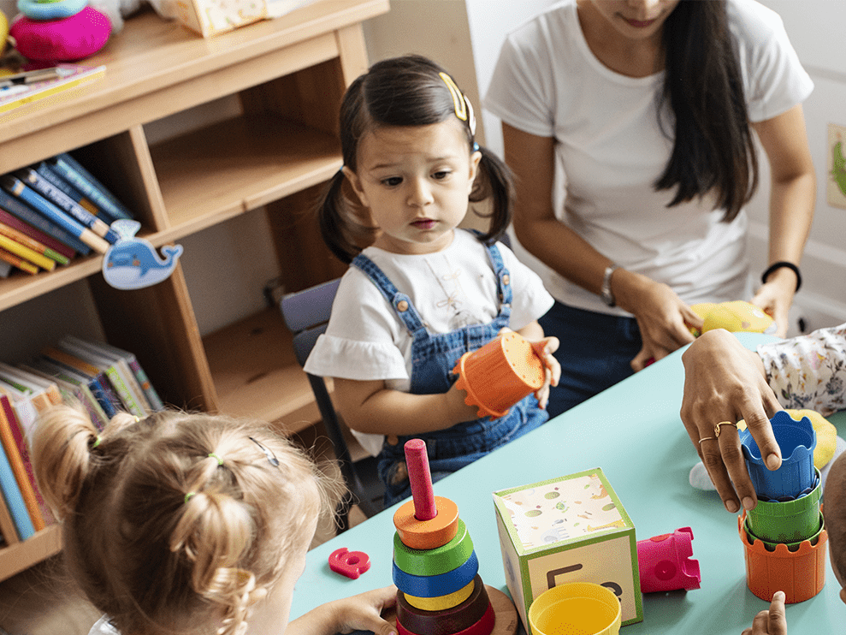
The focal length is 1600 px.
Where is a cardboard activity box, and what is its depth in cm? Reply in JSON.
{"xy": [568, 541], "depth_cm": 128.8}
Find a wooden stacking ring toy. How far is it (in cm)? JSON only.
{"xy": [438, 582], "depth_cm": 129.4}
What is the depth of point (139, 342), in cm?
245.1
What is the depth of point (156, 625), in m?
1.198
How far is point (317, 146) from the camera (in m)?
2.464
